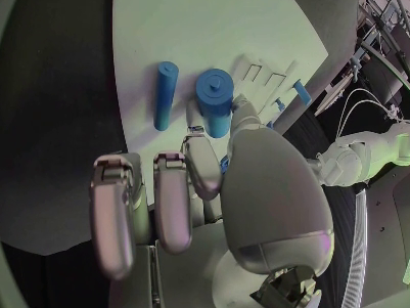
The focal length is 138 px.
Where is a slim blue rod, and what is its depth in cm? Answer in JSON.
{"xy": [165, 94], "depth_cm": 8.6}
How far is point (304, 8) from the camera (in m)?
0.110
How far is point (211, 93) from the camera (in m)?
0.105
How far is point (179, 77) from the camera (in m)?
0.101
